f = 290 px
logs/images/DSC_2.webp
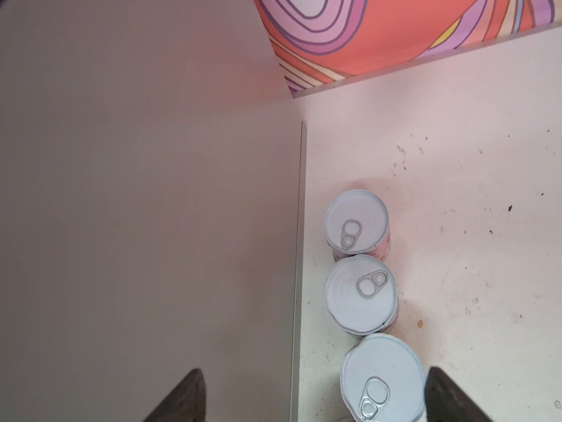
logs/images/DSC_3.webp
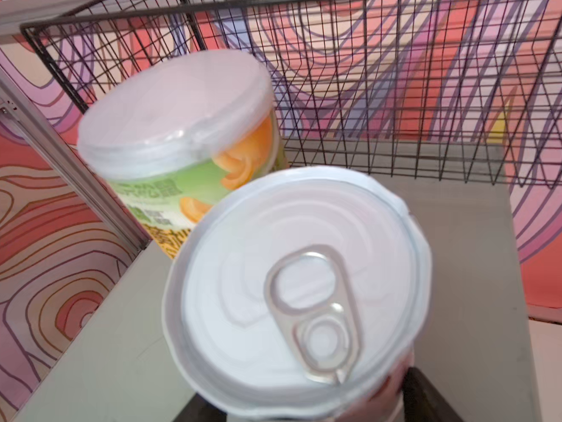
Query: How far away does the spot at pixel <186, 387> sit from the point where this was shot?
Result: 128 mm.
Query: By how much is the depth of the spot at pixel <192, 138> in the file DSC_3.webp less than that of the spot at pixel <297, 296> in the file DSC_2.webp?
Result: 260 mm.
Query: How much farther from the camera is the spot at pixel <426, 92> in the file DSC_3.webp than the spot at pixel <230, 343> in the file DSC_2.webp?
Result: 85 mm.
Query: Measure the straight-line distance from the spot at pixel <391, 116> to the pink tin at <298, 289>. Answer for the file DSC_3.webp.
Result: 316 mm.
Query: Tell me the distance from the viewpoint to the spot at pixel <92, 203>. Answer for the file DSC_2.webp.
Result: 128 mm.
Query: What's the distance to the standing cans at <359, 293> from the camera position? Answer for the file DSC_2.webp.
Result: 280 mm.
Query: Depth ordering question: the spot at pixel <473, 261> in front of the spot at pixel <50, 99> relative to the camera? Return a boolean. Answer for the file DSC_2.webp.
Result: False
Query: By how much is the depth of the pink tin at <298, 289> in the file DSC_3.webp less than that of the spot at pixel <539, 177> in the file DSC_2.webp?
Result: 240 mm.
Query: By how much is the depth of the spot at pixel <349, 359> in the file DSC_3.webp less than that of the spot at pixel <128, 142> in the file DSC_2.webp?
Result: 89 mm.
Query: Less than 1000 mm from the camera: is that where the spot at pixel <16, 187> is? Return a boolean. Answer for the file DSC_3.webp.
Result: True
